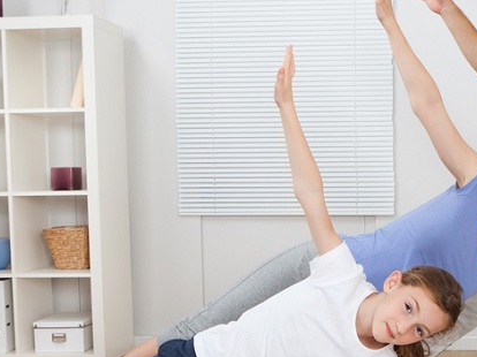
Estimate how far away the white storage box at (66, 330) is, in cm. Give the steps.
Opposite edges: (33, 333), (92, 333)
Physical size ≈ 27.1 cm
Apparent size = 92 − 33 = 59 px
Focal length ≈ 900 px
Depth = focal length × physical size / apparent size = 900 × 27.1 / 59 = 413.4 cm
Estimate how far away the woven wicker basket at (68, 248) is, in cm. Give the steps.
Opposite edges: (43, 241), (89, 241)
Physical size ≈ 21.0 cm
Apparent size = 89 − 43 = 46 px
Depth = focal length × physical size / apparent size = 900 × 21.0 / 46 = 410.9 cm
